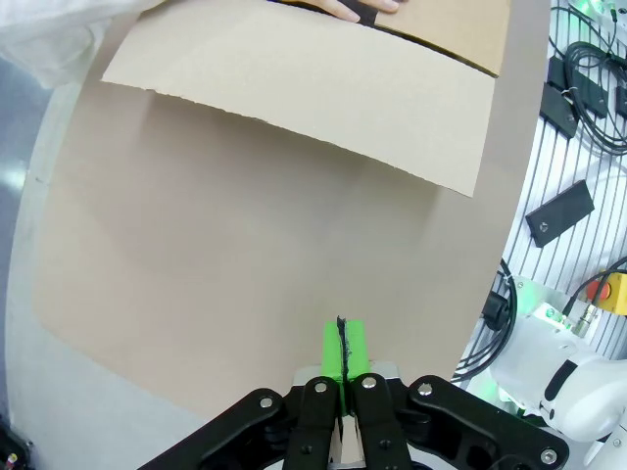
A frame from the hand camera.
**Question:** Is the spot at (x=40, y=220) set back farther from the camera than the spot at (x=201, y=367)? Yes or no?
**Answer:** yes

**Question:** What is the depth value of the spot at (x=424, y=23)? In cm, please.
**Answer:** 27.2

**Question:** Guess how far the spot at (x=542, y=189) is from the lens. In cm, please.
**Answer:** 51.3

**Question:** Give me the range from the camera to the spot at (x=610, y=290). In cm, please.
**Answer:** 46.4

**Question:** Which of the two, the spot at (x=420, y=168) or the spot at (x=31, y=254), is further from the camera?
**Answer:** spot at (x=31, y=254)

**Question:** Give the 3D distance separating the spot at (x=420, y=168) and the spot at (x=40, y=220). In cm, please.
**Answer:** 174.0

